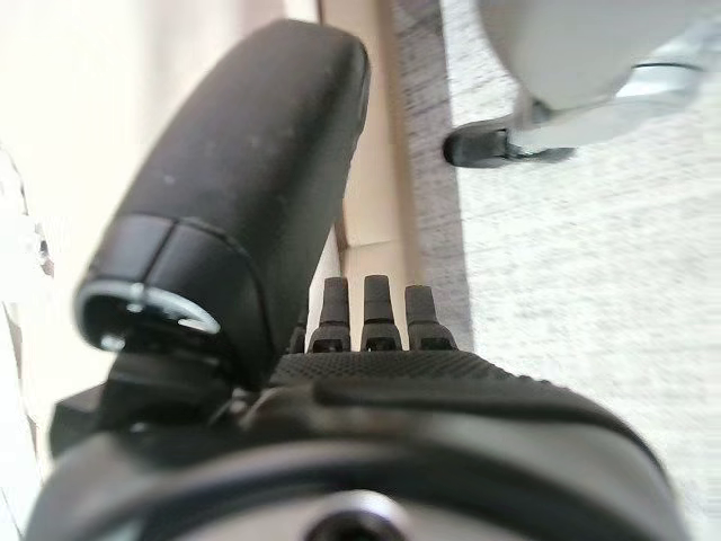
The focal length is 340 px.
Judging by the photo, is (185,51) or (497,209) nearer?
(185,51)

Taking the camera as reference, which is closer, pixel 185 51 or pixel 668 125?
pixel 185 51

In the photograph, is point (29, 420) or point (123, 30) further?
point (29, 420)

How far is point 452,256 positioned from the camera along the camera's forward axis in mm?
745

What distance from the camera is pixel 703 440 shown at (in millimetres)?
581

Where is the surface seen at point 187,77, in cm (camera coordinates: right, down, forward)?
(-15.4, -20.2, 36.8)

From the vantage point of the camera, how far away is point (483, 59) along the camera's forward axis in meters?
0.659

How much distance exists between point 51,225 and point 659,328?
953 mm

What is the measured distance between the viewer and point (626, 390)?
0.627 meters

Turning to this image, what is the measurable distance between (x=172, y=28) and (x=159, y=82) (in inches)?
2.22

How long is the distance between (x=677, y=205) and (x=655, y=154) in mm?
90

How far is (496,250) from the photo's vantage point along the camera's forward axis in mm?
702

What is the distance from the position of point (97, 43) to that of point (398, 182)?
1.310 ft

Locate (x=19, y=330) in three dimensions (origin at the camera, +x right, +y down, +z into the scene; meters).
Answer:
(-0.472, 0.098, 0.517)

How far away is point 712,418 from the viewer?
0.567m

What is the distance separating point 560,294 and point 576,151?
10.32 inches

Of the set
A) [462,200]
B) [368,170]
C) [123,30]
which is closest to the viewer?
[123,30]

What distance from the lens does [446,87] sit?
698 mm

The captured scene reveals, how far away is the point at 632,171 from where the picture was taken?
0.574 metres

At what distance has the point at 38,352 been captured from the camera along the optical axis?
1.647ft

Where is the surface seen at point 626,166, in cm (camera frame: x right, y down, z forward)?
(49.8, -16.9, 57.8)

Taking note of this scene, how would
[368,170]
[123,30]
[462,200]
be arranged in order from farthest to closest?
[462,200]
[368,170]
[123,30]

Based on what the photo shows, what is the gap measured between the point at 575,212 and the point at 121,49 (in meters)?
0.727
